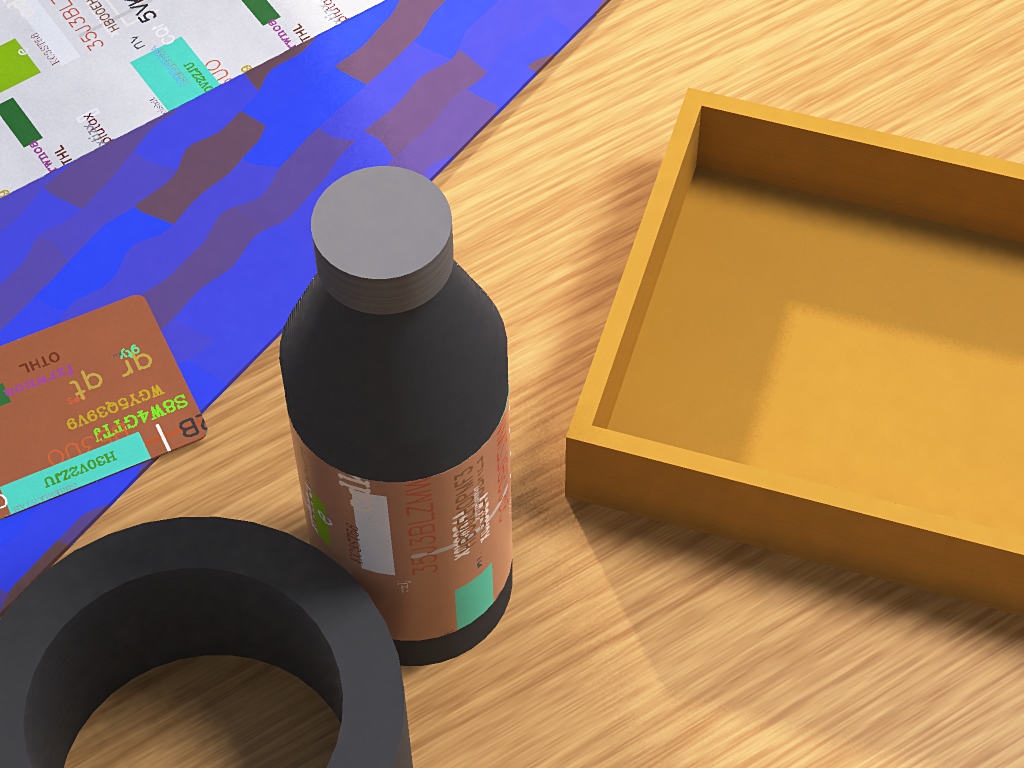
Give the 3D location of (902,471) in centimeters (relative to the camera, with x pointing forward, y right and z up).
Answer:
(64.9, 10.7, -2.4)

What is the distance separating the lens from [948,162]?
2.204 ft

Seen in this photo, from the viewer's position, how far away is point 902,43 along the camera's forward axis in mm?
737

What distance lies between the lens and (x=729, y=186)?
0.703 m

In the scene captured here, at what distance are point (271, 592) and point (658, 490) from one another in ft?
0.367

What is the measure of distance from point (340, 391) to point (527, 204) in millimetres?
193

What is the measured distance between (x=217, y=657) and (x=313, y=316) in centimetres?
13.8

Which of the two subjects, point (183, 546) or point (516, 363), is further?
point (516, 363)

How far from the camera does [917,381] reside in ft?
2.181

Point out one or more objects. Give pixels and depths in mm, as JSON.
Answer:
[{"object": "bottle", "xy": [403, 414], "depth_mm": 524}]

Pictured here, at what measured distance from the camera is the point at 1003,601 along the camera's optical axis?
625 millimetres

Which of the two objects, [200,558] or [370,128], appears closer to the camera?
[200,558]

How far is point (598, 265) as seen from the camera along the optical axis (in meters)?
0.692

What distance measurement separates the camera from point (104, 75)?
730 millimetres

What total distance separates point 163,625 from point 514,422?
118mm

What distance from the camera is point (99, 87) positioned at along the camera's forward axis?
2.387 feet

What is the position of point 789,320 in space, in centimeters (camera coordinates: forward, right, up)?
(67.7, 7.9, 1.8)

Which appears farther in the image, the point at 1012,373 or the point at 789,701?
the point at 1012,373
